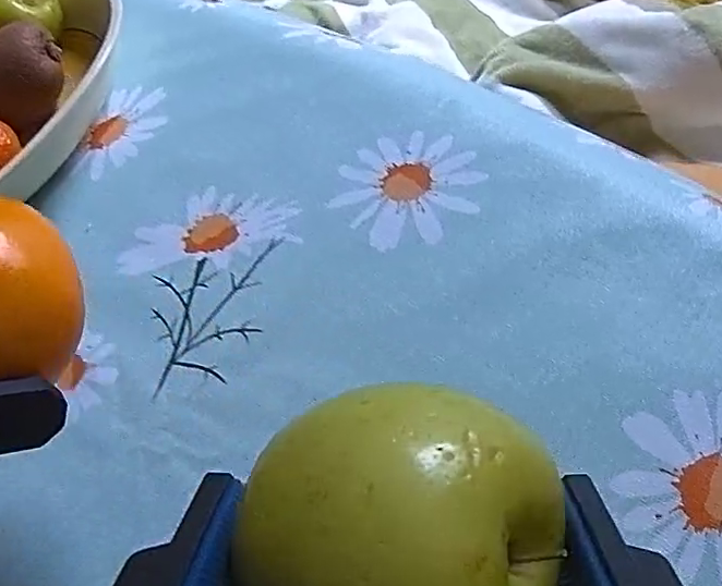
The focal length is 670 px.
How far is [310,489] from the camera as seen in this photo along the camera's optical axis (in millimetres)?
94

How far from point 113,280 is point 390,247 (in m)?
0.11

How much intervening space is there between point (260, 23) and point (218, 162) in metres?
0.10

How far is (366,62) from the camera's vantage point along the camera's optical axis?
286 mm

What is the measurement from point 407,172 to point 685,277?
10.6cm

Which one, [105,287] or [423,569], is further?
[105,287]

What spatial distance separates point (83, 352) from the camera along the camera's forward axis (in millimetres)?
231

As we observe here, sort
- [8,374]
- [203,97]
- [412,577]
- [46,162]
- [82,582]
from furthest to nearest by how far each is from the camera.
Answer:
[203,97]
[46,162]
[82,582]
[8,374]
[412,577]

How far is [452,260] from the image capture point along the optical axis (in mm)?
219

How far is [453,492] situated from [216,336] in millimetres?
148

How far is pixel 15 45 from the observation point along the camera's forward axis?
27.6 cm

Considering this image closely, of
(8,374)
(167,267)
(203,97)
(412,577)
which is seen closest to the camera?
(412,577)

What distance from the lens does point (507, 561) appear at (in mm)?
88

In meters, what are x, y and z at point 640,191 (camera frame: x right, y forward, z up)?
(0.098, 0.220, 0.037)

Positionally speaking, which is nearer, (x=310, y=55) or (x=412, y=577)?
(x=412, y=577)

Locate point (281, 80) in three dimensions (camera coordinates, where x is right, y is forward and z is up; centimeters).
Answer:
(-3.6, 29.0, 9.6)

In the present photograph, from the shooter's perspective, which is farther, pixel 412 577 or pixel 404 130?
pixel 404 130

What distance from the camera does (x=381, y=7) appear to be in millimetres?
579

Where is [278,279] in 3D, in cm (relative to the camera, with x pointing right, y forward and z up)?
(-2.8, 23.0, 0.5)

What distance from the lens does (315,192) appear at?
0.25 m

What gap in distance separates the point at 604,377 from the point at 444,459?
0.11m

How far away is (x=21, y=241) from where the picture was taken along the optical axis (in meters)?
0.14

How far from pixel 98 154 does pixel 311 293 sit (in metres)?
0.14
